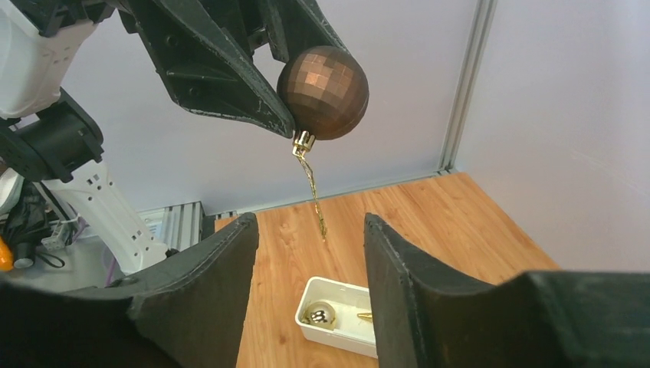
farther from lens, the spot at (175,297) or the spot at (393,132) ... spot at (393,132)
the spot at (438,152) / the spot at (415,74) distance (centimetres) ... 27.3
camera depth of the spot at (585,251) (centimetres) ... 62.3
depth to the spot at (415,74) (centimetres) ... 81.5
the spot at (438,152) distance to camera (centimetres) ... 98.7
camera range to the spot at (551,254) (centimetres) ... 70.4
